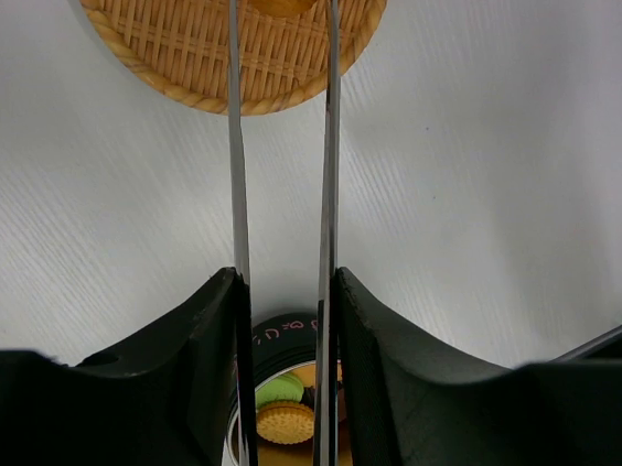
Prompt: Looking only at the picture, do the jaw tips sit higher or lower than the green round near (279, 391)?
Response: In the picture, the jaw tips appear higher than the green round near (279, 391).

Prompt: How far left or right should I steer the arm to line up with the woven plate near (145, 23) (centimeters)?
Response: Just about 7.7 cm left.

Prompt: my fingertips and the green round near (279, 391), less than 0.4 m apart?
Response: yes

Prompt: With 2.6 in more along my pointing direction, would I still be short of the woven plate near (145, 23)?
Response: yes

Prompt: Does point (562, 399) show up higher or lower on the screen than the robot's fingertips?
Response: Point (562, 399) is lower in the image.

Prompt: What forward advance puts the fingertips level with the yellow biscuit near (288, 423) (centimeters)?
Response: About 1.2 cm.

